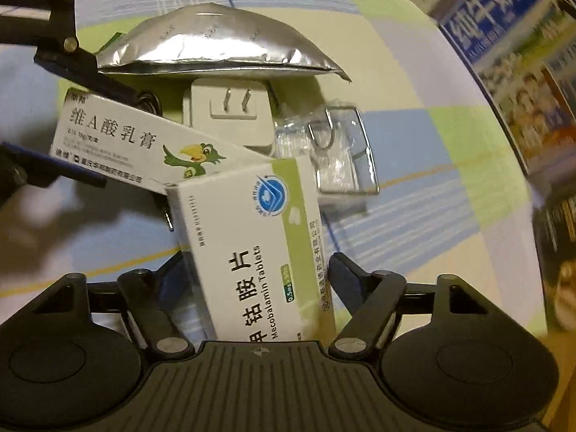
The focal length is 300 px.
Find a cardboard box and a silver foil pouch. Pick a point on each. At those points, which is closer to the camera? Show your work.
Cardboard box: at (249, 231), depth ≈ 11.4 cm
Silver foil pouch: at (208, 38), depth ≈ 17.7 cm
Compare the depths: 11.4 < 17.7
Closer to the camera: cardboard box
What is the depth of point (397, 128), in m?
0.261
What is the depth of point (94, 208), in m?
0.164
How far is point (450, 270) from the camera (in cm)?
22.1
